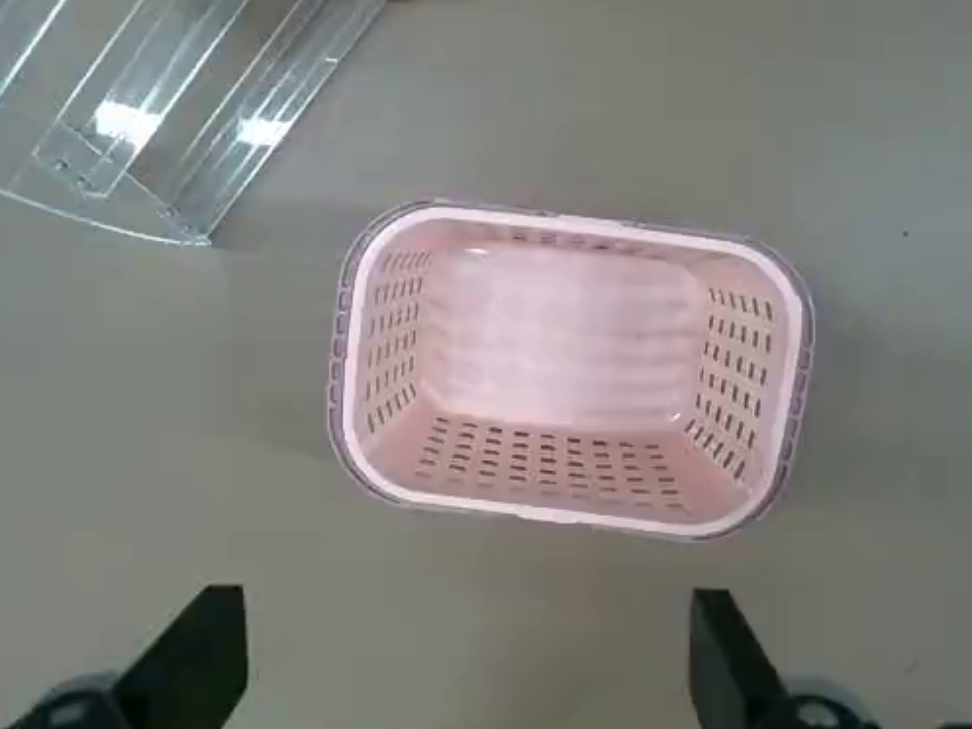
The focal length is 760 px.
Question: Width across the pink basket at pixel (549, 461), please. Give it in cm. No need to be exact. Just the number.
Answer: 20

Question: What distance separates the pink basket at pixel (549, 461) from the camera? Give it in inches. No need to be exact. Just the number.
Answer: 23

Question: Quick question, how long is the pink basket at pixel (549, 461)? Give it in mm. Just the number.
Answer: 302

